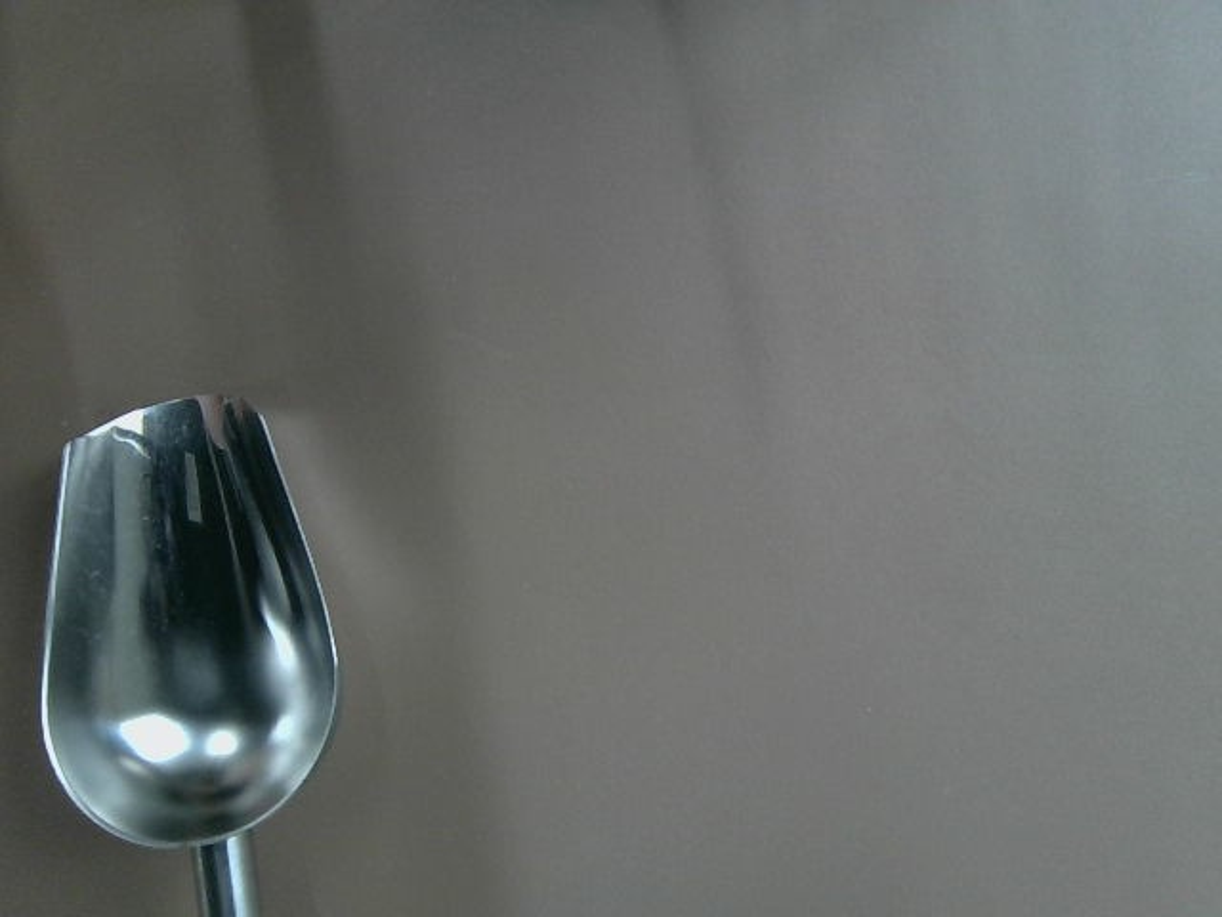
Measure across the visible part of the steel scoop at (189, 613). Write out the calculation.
True size ≈ 14.9 cm
Edge pixels: (189, 398), (189, 845)
Size in the image = 845 - 398 = 447 px
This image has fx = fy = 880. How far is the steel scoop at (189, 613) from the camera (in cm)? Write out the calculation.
Depth = focal length * true size / size in the image = 880 * 14.9 / 447 = 29.3 cm
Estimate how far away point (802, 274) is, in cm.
32.4
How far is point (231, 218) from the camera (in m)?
0.318
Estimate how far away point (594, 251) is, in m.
0.322
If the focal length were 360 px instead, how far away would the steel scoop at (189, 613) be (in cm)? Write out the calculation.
Depth = focal length * true size / size in the image = 360 * 14.9 / 447 = 12.0 cm
